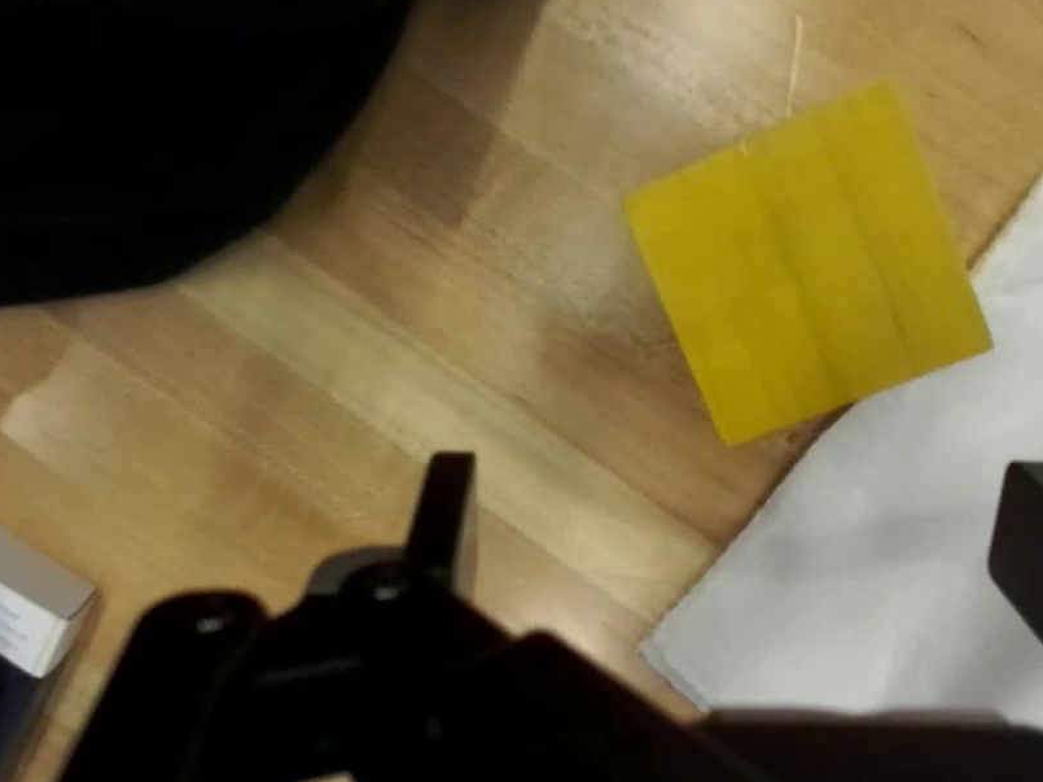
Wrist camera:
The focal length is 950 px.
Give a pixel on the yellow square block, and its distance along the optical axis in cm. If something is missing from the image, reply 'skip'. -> [809, 262], 17 centimeters
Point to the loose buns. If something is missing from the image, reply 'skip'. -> skip
